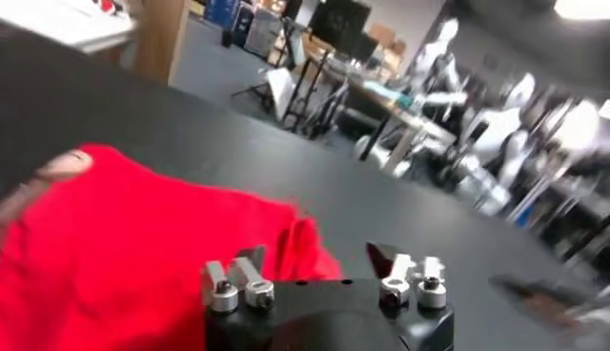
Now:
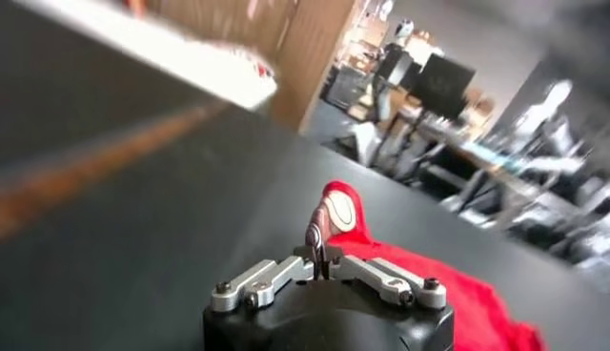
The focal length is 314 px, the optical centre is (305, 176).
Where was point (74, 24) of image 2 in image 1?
out of view
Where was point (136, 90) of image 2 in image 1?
out of view
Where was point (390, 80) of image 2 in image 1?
[297, 21]
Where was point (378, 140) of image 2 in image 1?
[294, 86]
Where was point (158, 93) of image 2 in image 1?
out of view
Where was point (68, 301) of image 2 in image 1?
out of view
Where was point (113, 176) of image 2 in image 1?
out of view
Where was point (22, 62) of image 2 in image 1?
out of view
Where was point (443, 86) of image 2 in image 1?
[343, 24]
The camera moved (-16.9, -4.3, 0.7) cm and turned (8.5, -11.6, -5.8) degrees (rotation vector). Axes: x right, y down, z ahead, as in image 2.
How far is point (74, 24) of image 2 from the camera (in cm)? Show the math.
Match in image 1: out of view, so can't triangulate
Depth by eye ≈ 59.6 cm
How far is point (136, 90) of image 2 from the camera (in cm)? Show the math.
Match in image 1: out of view, so can't triangulate
Depth by eye ≈ 45.3 cm
